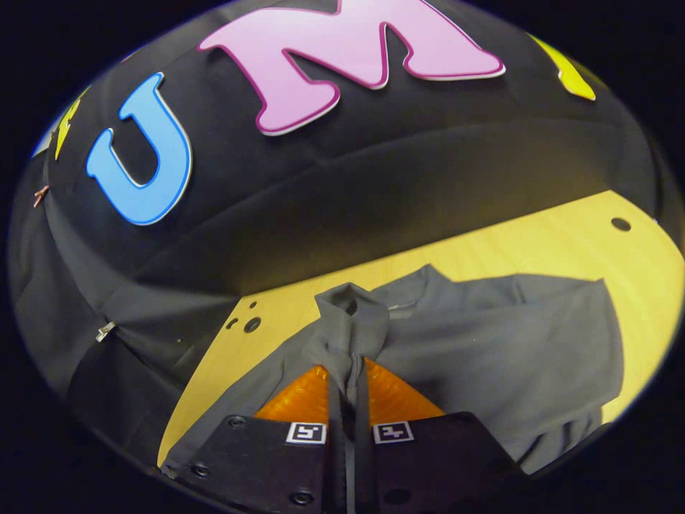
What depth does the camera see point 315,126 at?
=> 26.7 cm.
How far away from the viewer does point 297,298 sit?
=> 50.2 cm.
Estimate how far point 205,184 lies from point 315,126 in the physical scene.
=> 21.7 cm.
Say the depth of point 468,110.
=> 22.8 cm.
